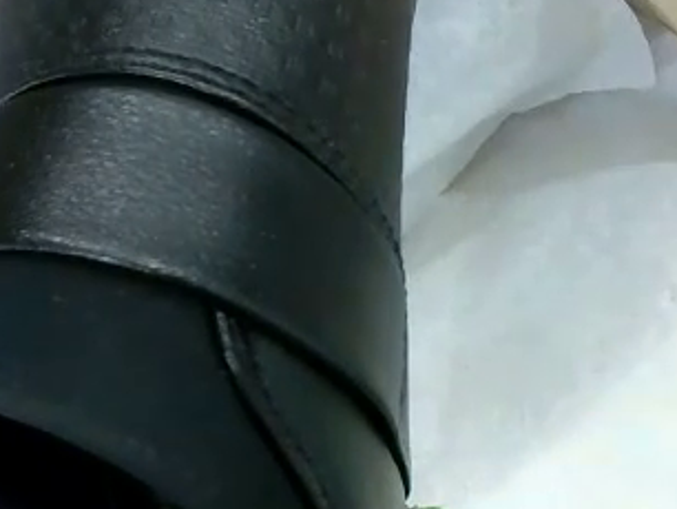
Q: In this photo, does the spot at (96, 357) lie less than 4.5 centimetres from the point the shot was taken from? True or false?
A: false
Q: How far away does the shoe near (209, 200) sit from the point where this was shot?
A: From where the picture was taken, the shoe near (209, 200) is about 8.8 centimetres away.
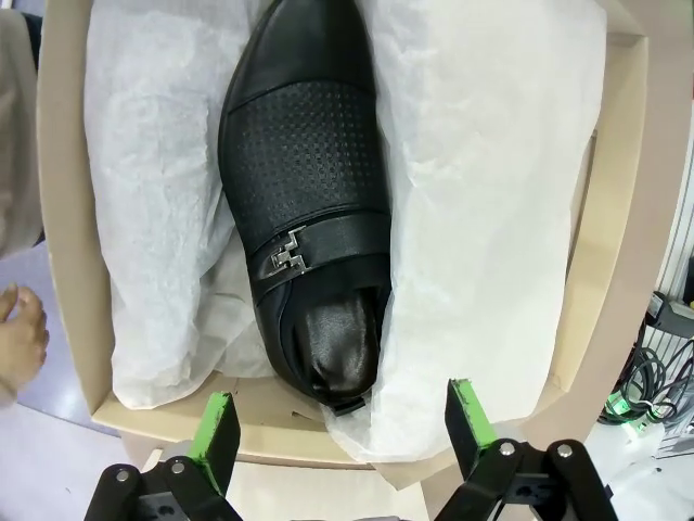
Q: In this photo, does the box near (64, 217) lie less than 8 centimetres from the point the shot was taken from? True or false?
A: false
Q: How far away does the spot at (72, 390) sit from the point where this was shot?
A: From where the picture was taken, the spot at (72, 390) is about 156.0 centimetres away.
